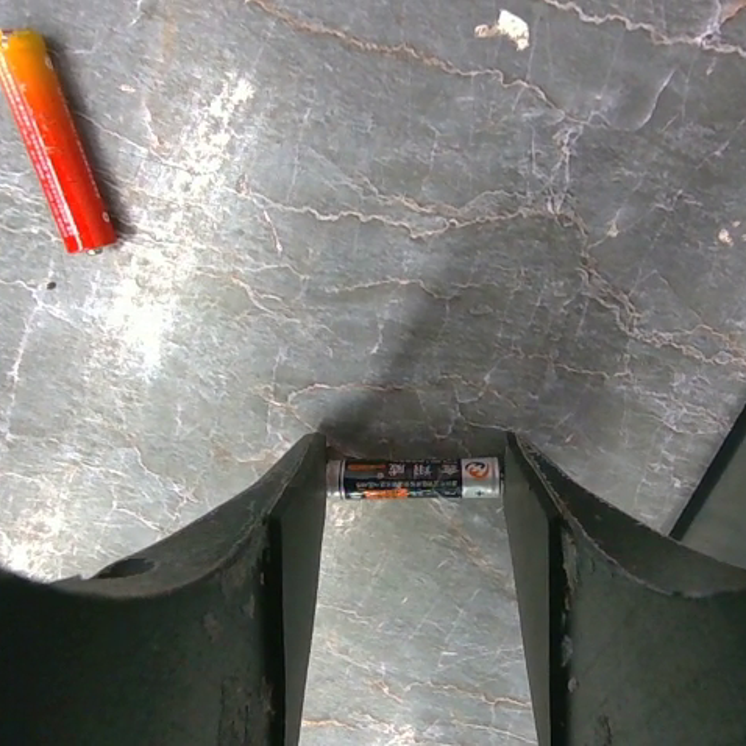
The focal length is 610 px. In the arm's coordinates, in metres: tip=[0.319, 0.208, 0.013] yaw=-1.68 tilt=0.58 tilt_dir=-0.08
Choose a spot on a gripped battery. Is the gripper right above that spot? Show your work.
Gripped battery: at (473, 476)
Spot straight below the gripper: (414, 441)
Offset right in the image: about 0.015 m
Offset up in the image: about -0.006 m
Image right, in the arm's axes = (cos(yaw), sin(yaw)) = (cos(-1.68), sin(-1.68)) = (-0.109, -0.994)
Image up, in the arm's axes = (-sin(yaw), cos(yaw)) = (0.994, -0.109)
Move = offset right * image right + offset up * image up = 0.015 * (-0.109, -0.994) + (-0.006) * (0.994, -0.109) = (-0.008, -0.014) m
Target = tip + move = (0.319, 0.208) + (-0.008, -0.014) = (0.311, 0.194) m
Distance to move = sqrt((-0.008)^2 + (-0.014)^2) = 0.016 m
Lined up (within 0.02 m)? 0.016 < 0.02, so yes
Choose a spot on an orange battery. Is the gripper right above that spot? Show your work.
Orange battery: at (17, 52)
Spot straight below the gripper: (414, 441)
Offset right in the image: about -0.076 m
Offset up in the image: about 0.086 m
Image right, in the arm's axes = (cos(yaw), sin(yaw)) = (cos(-1.68), sin(-1.68)) = (-0.109, -0.994)
Image up, in the arm's axes = (-sin(yaw), cos(yaw)) = (0.994, -0.109)
Move = offset right * image right + offset up * image up = -0.076 * (-0.109, -0.994) + 0.086 * (0.994, -0.109) = (0.094, 0.066) m
Target = tip + move = (0.319, 0.208) + (0.094, 0.066) = (0.413, 0.274) m
Distance to move = sqrt(0.094^2 + 0.066^2) = 0.115 m
Lined up (within 0.02 m)? 0.115 >= 0.02, so no
